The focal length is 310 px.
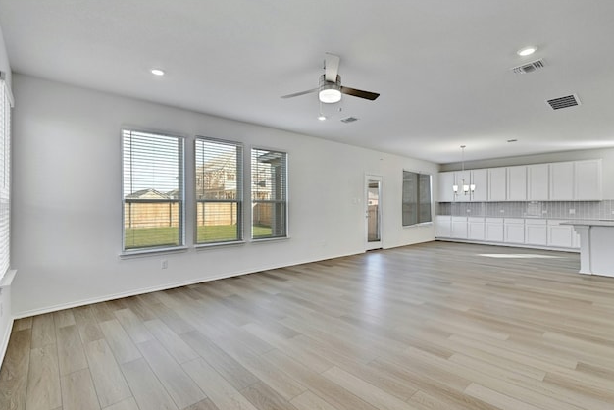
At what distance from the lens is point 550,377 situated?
2.20 meters

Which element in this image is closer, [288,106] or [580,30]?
[580,30]

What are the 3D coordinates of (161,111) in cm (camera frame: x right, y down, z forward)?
(-215, -138, 454)

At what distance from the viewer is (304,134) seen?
6.45 meters

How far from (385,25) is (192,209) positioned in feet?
12.1

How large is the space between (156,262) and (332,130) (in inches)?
154

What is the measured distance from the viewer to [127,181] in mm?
4215

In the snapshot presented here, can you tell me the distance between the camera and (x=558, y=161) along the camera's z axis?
830 centimetres

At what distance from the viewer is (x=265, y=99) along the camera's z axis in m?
4.33

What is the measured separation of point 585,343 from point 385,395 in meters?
2.10

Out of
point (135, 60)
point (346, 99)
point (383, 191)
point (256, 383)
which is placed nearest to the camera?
point (256, 383)

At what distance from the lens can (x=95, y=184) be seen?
3.97 meters

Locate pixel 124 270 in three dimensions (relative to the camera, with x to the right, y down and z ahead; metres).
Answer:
(-2.49, 0.89, 4.20)

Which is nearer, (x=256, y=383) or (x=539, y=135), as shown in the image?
(x=256, y=383)

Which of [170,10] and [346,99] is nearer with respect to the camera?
[170,10]

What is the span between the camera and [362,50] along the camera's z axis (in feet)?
9.77

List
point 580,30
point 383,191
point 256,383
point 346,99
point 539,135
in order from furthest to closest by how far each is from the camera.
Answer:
point 383,191 → point 539,135 → point 346,99 → point 580,30 → point 256,383

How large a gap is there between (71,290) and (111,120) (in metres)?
2.22

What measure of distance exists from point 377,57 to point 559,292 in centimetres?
412

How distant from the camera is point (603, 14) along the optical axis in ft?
7.75

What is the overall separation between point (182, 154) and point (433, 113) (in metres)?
4.01

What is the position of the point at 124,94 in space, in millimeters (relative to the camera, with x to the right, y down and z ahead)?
(-2454, -1482, 4128)

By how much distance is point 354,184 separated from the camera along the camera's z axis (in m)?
7.62
